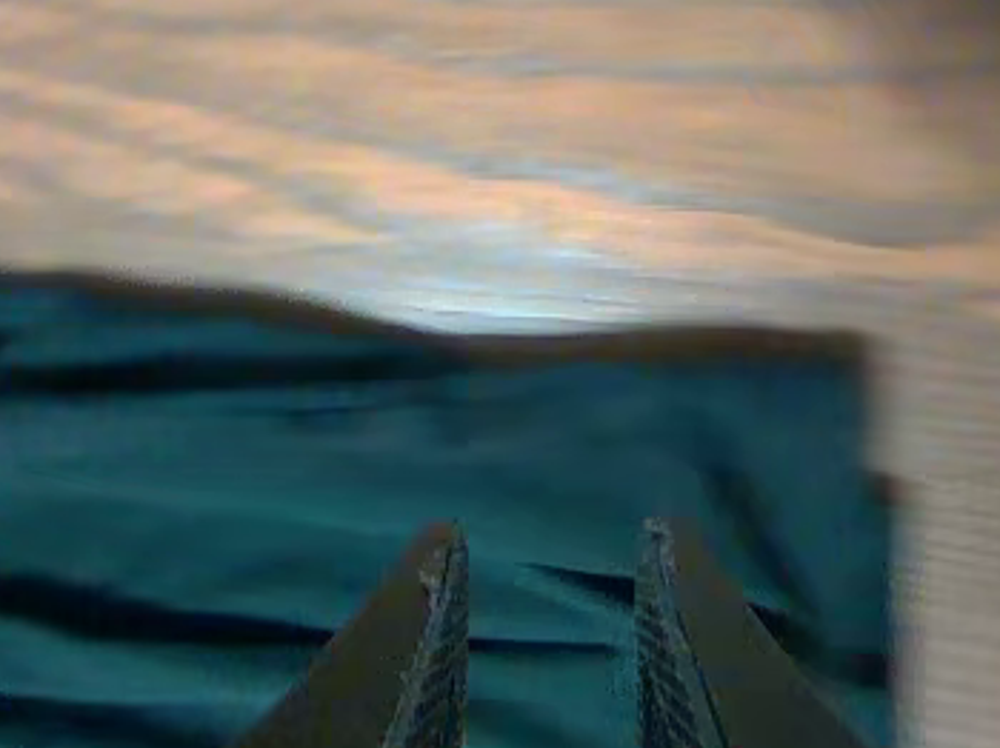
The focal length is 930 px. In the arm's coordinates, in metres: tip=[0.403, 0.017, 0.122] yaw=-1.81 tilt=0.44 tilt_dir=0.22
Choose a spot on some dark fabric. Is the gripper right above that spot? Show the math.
Dark fabric: at (35, 506)
Spot straight below the gripper: (666, 377)
Offset right in the image ≈ -0.181 m
Offset up in the image ≈ -0.046 m
Image right, in the arm's axes = (cos(yaw), sin(yaw)) = (cos(-1.81), sin(-1.81)) = (-0.237, -0.972)
Image up, in the arm's axes = (-sin(yaw), cos(yaw)) = (0.972, -0.237)
Move = offset right * image right + offset up * image up = -0.181 * (-0.237, -0.972) + (-0.046) * (0.972, -0.237) = (-0.002, 0.187) m
Goal = tip + move = (0.403, 0.017) + (-0.002, 0.187) = (0.401, 0.204) m
Length of the move = sqrt((-0.002)^2 + 0.187^2) = 0.187 m
Lined up (within 0.02 m)? 0.187 >= 0.02, so no
